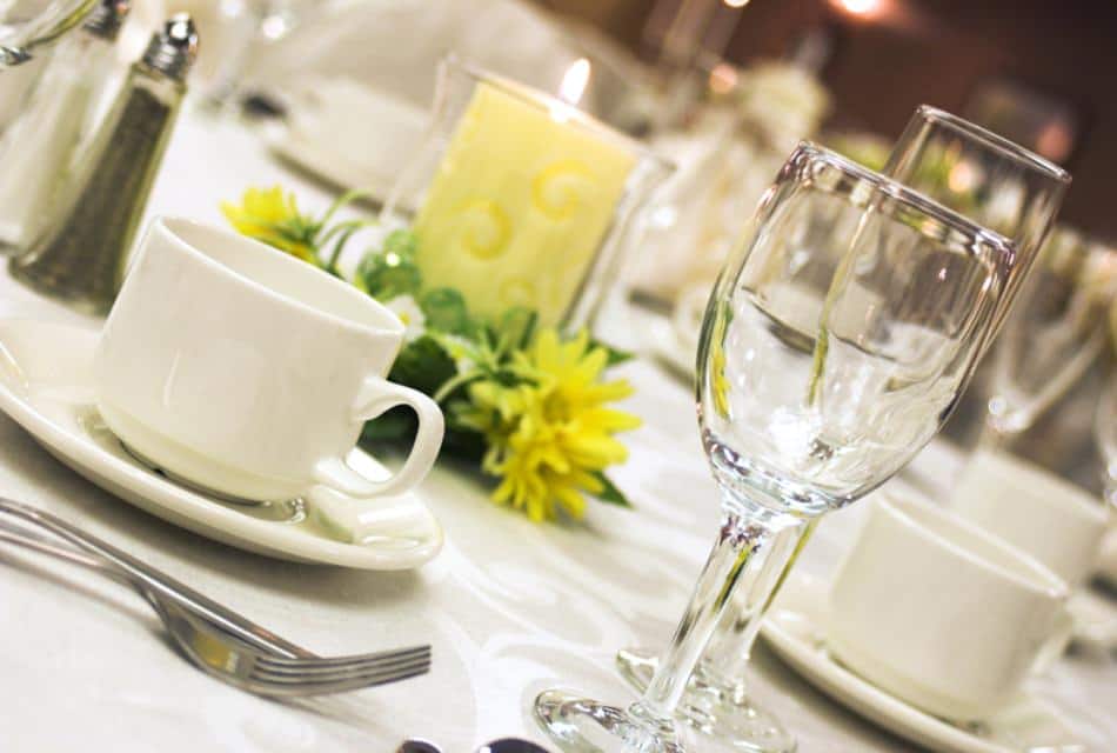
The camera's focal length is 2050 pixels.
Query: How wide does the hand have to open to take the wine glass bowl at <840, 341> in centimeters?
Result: 7.1 centimeters
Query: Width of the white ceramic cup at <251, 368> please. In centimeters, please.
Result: 6.6 centimeters
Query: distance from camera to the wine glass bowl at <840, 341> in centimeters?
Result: 57.1 centimeters
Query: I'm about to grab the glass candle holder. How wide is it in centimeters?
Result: 9.1 centimeters
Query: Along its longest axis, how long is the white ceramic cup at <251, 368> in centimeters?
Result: 9.7 centimeters
